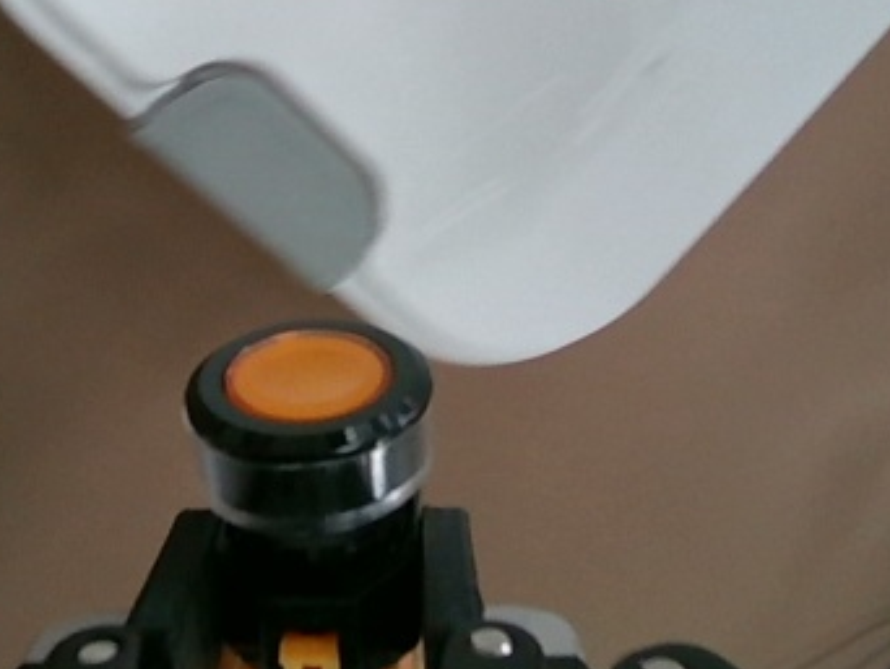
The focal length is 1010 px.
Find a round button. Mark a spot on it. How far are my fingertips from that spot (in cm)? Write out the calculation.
Where the fingertips would meet: pixel (322, 567), depth ≈ 16.4 cm
Round button: pixel (300, 376), depth ≈ 14.4 cm
Forward = object depth − fingertip depth = 14.4 − 16.4 = -2.0 cm
Right of the fingertips ≈ -0.2 cm
Down from the fingertips ≈ -3.5 cm
Straight-line distance = √(forward² + right² + down²) = √((-2.0)² + (-0.2)² + (-3.5)²) = 4.0 cm
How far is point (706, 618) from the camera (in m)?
0.608
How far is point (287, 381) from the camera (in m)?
0.143
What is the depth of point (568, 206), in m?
0.287
